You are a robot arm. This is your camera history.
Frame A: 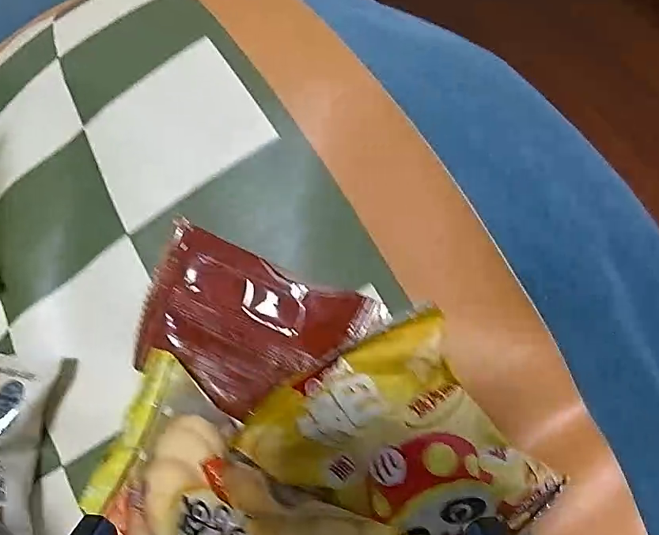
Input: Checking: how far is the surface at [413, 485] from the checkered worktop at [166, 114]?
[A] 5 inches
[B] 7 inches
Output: B
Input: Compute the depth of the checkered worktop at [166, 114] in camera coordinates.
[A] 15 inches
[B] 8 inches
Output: B
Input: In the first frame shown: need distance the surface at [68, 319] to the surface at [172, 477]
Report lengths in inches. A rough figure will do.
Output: 3 inches
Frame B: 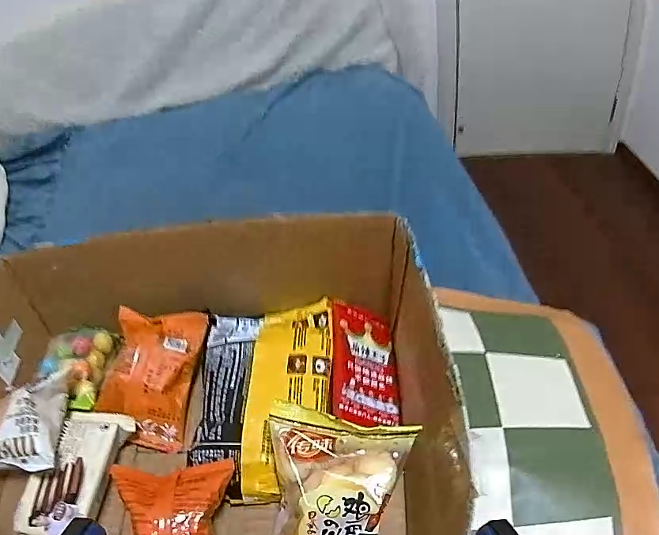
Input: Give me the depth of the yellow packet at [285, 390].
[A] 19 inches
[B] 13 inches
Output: B
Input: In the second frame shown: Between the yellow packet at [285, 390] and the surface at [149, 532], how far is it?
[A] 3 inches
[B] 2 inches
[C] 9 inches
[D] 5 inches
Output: D
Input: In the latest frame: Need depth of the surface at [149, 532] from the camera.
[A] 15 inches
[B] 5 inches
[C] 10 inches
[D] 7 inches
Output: C
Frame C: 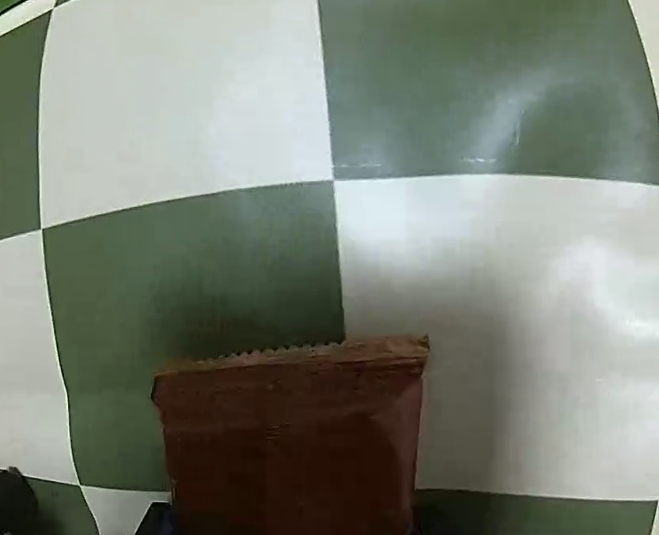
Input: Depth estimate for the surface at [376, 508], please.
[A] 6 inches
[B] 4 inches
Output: B
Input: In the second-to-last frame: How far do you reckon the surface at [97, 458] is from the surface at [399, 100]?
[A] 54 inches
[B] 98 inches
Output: A
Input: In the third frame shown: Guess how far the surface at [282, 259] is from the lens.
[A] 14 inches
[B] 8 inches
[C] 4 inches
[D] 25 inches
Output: C
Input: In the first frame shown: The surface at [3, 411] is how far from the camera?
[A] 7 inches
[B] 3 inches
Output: A
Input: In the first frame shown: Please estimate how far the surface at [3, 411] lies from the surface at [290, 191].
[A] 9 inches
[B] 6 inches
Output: B
